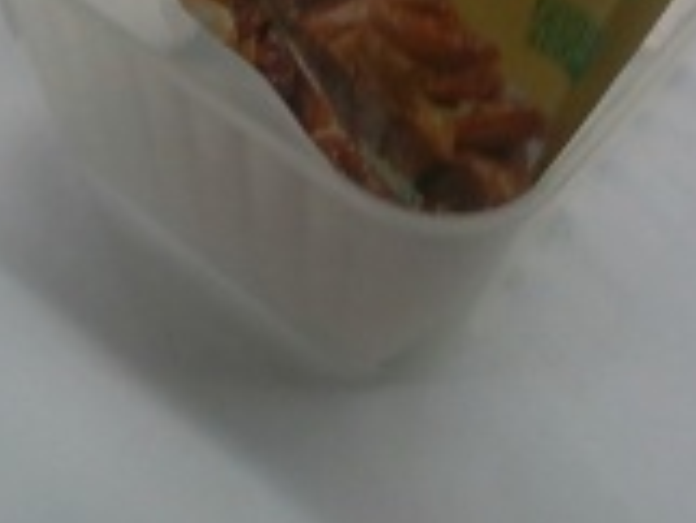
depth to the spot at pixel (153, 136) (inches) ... 8.5
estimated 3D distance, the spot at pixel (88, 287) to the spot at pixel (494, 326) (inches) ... 4.3
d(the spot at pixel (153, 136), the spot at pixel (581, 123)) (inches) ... 3.8
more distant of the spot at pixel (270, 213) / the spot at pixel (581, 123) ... spot at pixel (270, 213)
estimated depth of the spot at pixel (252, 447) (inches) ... 9.3
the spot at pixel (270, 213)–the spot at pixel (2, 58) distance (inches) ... 5.6
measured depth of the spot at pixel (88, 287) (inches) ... 9.9
